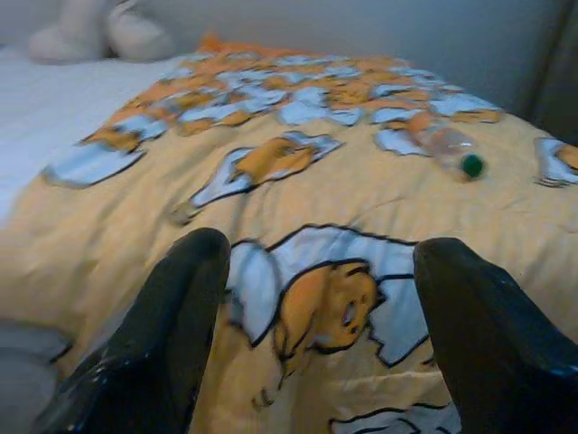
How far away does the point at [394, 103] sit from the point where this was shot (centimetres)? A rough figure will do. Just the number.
79

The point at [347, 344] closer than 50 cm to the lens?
yes

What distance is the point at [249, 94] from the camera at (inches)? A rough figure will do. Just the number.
34

